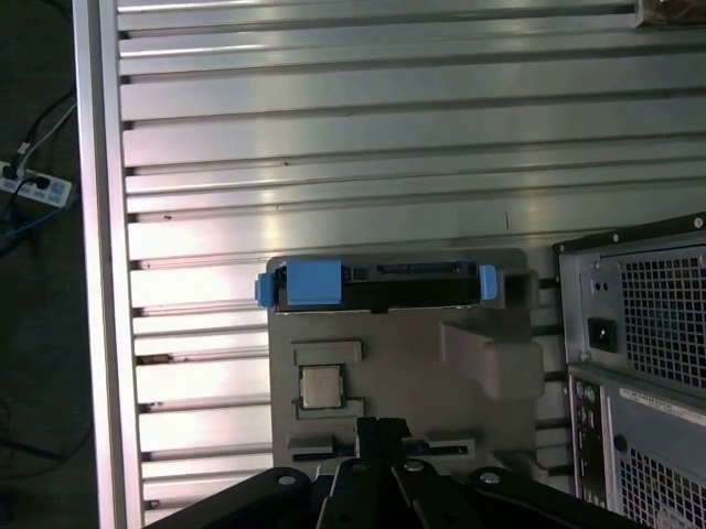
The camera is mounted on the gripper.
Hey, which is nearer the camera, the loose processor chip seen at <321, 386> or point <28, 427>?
Weighing the loose processor chip seen at <321, 386> against point <28, 427> for camera distance, the nearer is the loose processor chip seen at <321, 386>.
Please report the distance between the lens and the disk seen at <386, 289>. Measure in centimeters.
The depth of the disk seen at <386, 289> is 21.5 cm.
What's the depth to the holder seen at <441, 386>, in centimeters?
In this image, the depth of the holder seen at <441, 386> is roughly 36.1 cm.
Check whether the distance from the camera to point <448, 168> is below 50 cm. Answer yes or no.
Yes.
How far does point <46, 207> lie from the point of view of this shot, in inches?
The depth of point <46, 207> is 46.3 in.
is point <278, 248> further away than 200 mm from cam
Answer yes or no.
Yes.
